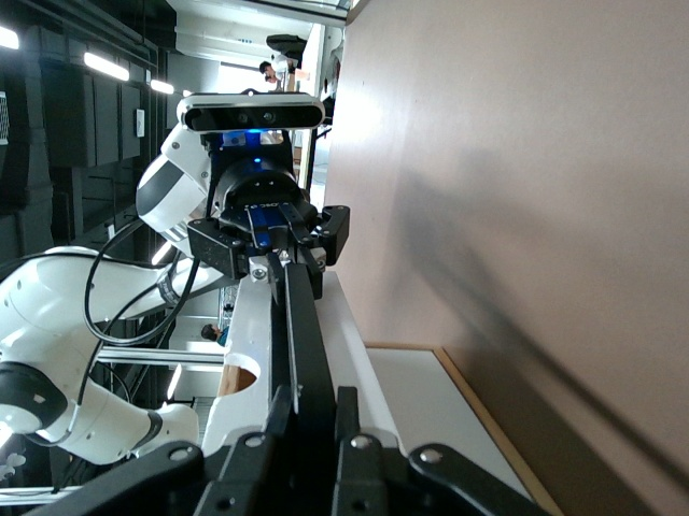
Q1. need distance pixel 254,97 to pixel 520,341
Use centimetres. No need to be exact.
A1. 26 centimeters

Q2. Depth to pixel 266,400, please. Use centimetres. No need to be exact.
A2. 17 centimeters

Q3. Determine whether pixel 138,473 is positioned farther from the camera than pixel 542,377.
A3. nope

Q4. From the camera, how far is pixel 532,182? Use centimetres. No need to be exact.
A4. 29 centimeters

